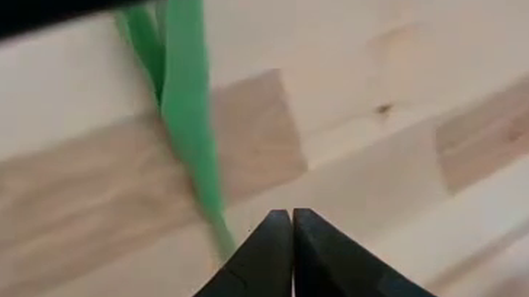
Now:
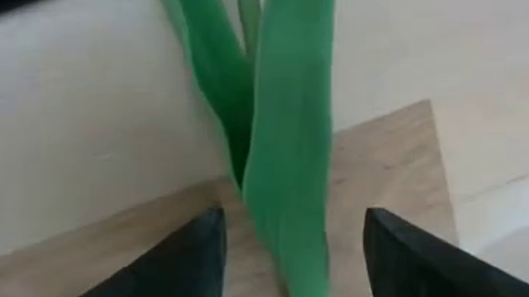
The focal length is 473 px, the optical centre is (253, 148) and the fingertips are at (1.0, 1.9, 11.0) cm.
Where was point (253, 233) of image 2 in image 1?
[168, 152]
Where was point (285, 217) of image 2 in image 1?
[189, 138]
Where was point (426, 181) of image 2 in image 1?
[279, 122]
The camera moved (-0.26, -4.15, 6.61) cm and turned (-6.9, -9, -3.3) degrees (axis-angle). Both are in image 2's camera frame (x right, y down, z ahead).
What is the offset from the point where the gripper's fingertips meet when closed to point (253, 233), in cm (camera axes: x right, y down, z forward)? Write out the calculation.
Match in image 1: (168, 152)
Lens distortion: small
Corrected for the turn = (168, 152) rotated by (6.9, 9, 3.3) degrees = (244, 92)
Shift in y = 92 - 233 = -141 px
Pixels from centre = 92 - 148 = -56 px
Depth = (focal length * move down - pixels from centre * move ahead) / shift = (473 * (-4.15) - (-56) * 6.61) / (-141) = (-1962.95 - (-370.16)) / (-141) = -1592.79 / (-141) = 11.3 cm
Right of the camera = (x - centre x) * depth / focal length = (253 - 253) * 11.3 / 473 = 0.0 cm
Down from the camera = (y - centre y) * depth / focal length = (233 - 148) * 11.3 / 473 = 2.0 cm
Offset = (right, down, depth) - fingertips = (0.0, 2.0, 11.3) - (1.0, 1.9, 11.0) = (-1.0, 0.1, 0.3) cm
Would the fingertips close on that exact spot? yes
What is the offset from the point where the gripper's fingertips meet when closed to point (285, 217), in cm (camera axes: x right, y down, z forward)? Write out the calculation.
Match in image 1: (189, 138)
Lens distortion: small
Corrected for the turn = (189, 138) rotated by (6.9, 9, 3.3) degrees = (266, 79)
Shift in y = 79 - 217 = -138 px
Pixels from centre = 79 - 148 = -69 px
Depth = (focal length * move down - pixels from centre * move ahead) / shift = (473 * (-4.15) - (-69) * 6.61) / (-138) = (-1962.95 - (-456.09)) / (-138) = -1506.86 / (-138) = 10.9 cm
Right of the camera = (x - centre x) * depth / focal length = (285 - 253) * 10.9 / 473 = 0.7 cm
Down from the camera = (y - centre y) * depth / focal length = (217 - 148) * 10.9 / 473 = 1.6 cm
Offset = (right, down, depth) - fingertips = (0.7, 1.6, 10.9) - (1.0, 1.9, 11.0) = (-0.3, -0.3, -0.1) cm
Would the fingertips close on that exact spot? yes
